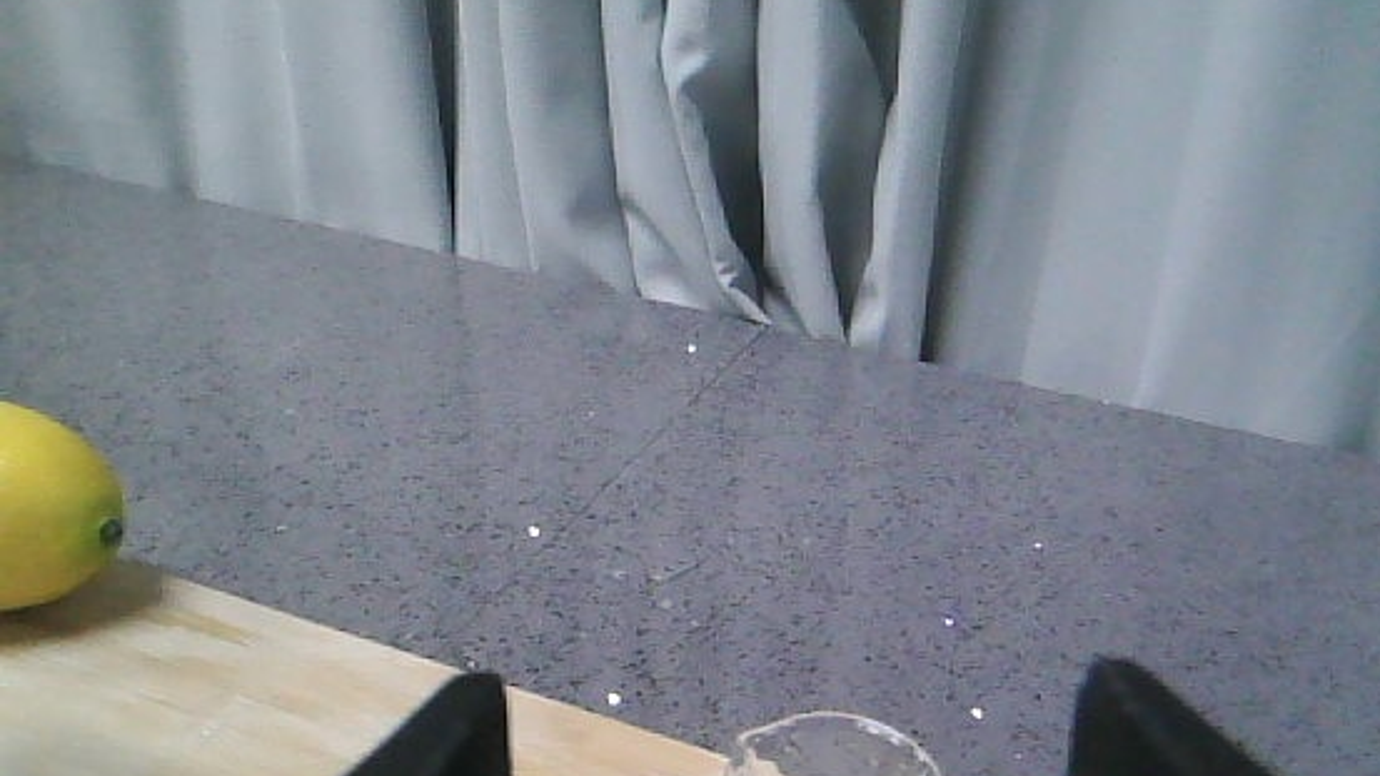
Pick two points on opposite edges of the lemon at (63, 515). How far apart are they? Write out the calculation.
Real size ≈ 5.2 cm
Opposite edges: (63, 425), (63, 597)
Size in the image = 597 - 425 = 172 px
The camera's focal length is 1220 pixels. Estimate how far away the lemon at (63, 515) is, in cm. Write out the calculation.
Depth = focal length * real size / size in the image = 1220 * 5.2 / 172 = 36.9 cm
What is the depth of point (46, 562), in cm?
36.0
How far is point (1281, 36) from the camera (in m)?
0.520
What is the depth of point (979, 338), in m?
0.657
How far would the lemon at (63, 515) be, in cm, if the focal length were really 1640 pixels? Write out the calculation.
Depth = focal length * real size / size in the image = 1640 * 5.2 / 172 = 49.6 cm
